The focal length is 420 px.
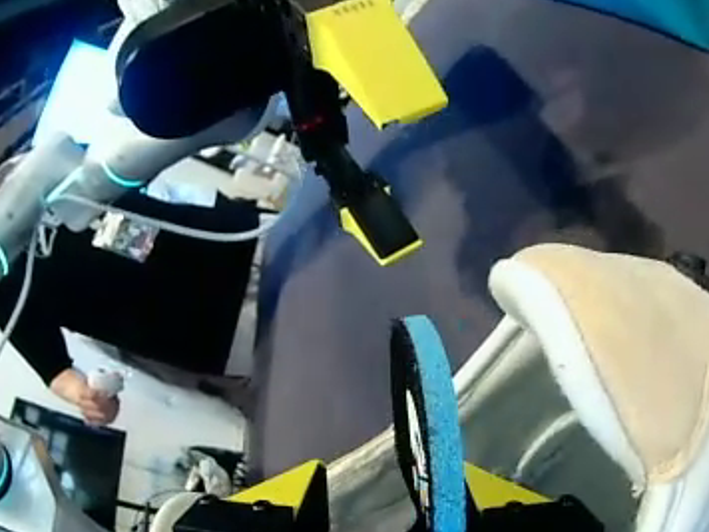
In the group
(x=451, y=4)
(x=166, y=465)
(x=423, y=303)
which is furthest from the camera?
(x=166, y=465)

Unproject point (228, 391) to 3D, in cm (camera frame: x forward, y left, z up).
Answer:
(316.8, 103.4, -98.6)

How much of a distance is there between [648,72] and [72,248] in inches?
37.01

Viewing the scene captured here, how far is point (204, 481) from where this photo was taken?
1.810 metres

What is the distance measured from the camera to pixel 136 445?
240.0 cm

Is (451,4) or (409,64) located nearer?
(409,64)

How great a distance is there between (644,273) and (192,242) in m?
0.870

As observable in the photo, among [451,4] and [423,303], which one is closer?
[423,303]

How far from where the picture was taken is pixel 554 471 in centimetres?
13.2

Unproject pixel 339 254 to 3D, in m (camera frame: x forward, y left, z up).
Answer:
(0.490, 0.017, 0.014)

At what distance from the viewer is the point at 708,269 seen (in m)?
0.128

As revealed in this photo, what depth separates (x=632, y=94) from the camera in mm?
193

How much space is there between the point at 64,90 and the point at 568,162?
1972 mm

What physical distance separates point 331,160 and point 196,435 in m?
3.160

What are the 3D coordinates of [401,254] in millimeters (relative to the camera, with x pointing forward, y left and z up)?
(188, -21, 5)

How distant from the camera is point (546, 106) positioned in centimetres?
26.0

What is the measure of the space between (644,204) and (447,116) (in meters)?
0.251

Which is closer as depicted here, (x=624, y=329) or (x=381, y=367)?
(x=624, y=329)

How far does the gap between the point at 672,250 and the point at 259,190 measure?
476.1 centimetres

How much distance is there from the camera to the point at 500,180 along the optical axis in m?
0.278

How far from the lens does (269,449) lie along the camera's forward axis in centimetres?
46.9

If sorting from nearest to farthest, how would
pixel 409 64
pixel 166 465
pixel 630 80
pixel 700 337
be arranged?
pixel 700 337 → pixel 409 64 → pixel 630 80 → pixel 166 465

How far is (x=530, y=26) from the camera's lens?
12.30 inches
